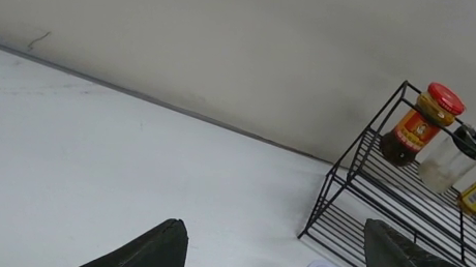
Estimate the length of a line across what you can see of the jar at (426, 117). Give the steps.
Real size ≈ 14.3 cm
Endpoints: (386, 158), (452, 92)
Size in pixels = √((452 − 386)² + (158 − 92)²) = 93 px
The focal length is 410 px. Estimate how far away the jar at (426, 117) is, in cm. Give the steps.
Depth = focal length × real size ÷ size in pixels = 410 × 14.3 ÷ 93 = 63.0 cm
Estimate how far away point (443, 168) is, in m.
0.657
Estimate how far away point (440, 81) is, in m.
0.775
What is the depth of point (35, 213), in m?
0.459
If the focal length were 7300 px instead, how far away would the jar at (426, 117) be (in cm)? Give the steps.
Depth = focal length × real size ÷ size in pixels = 7300 × 14.3 ÷ 93 = 1122.5 cm
